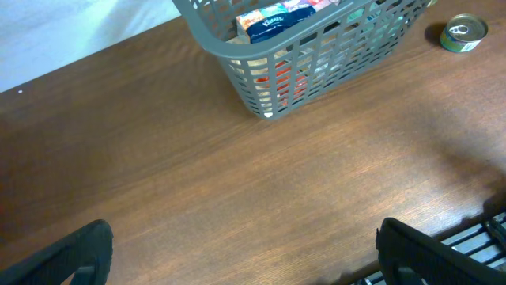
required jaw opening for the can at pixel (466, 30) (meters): 0.07
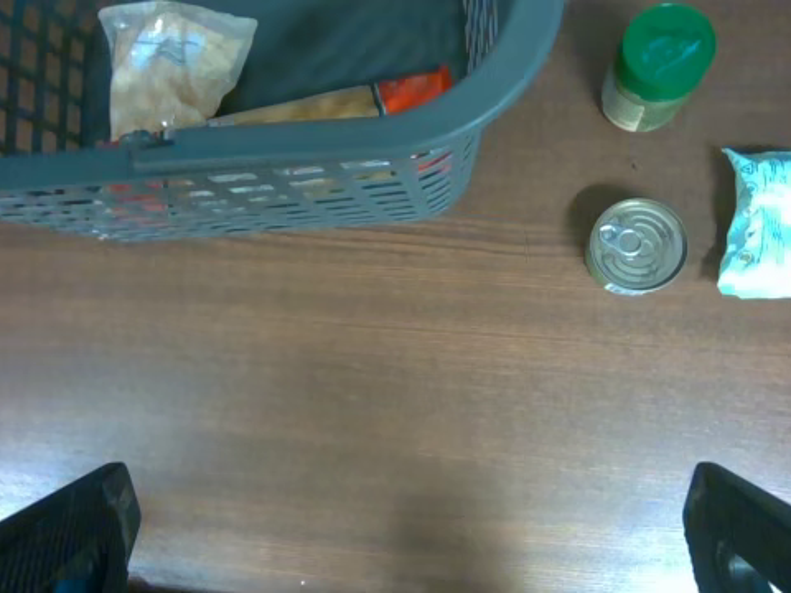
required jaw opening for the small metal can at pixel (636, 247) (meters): 0.08
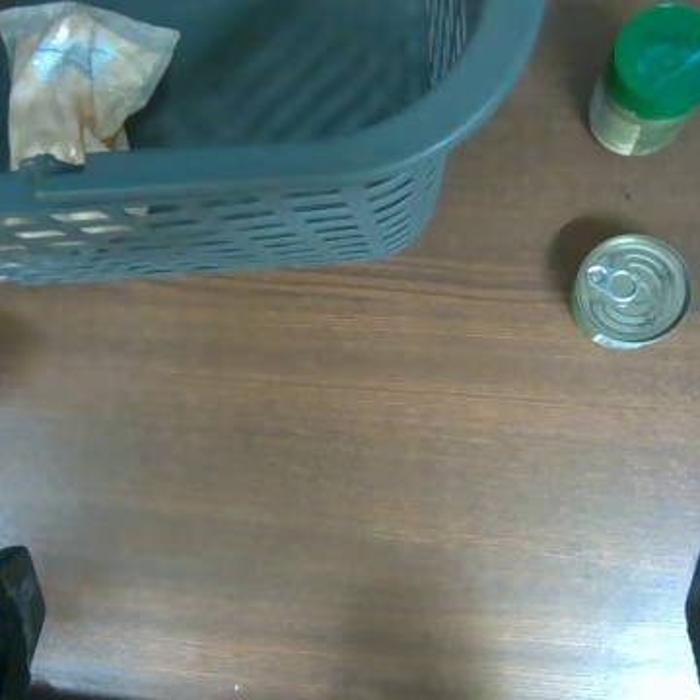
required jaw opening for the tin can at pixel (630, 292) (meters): 0.07
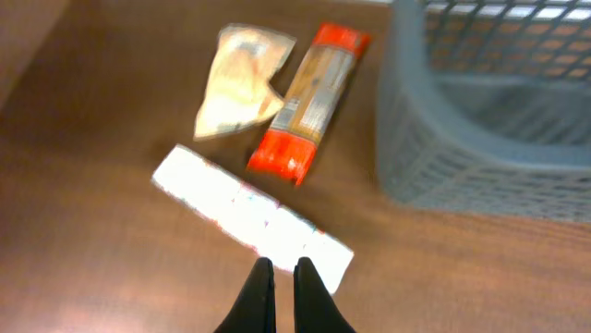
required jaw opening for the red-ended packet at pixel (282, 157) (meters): 0.08
